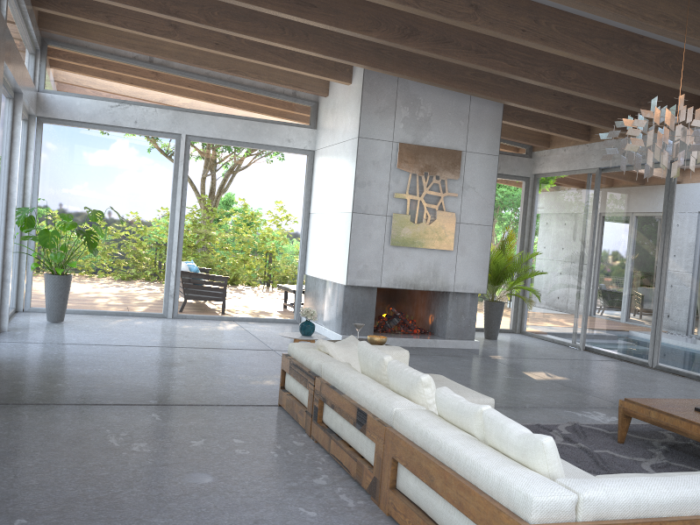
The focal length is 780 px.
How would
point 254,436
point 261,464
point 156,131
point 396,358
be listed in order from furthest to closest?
point 156,131 > point 396,358 > point 254,436 > point 261,464

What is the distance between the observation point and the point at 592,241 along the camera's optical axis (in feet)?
37.7

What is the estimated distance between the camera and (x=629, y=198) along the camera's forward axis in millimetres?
10877

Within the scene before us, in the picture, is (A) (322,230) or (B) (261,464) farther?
(A) (322,230)

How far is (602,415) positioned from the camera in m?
6.79

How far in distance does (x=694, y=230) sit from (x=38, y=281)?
345 inches

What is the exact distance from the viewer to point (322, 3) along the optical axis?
7.94 metres

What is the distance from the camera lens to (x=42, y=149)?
1087 centimetres

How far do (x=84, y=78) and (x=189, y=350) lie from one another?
15.2 ft

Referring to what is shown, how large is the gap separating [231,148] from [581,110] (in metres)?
5.05

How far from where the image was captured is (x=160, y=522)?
3568mm

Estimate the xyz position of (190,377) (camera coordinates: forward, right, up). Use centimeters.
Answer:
(707, -143, -104)

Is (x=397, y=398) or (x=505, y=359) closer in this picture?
(x=397, y=398)

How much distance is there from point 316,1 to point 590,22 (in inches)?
108

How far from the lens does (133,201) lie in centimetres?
1127

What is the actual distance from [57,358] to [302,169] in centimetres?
545

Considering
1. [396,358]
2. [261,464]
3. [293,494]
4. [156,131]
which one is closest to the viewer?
[293,494]

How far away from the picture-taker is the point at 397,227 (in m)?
10.2

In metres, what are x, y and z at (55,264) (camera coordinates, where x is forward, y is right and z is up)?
(9.97, -3.71, -0.02)

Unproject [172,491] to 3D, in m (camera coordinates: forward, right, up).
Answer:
(4.00, -0.91, -1.17)

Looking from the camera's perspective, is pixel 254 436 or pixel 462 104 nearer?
pixel 254 436

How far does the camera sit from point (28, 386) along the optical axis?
6.18 metres

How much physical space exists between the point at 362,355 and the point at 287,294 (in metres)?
7.08
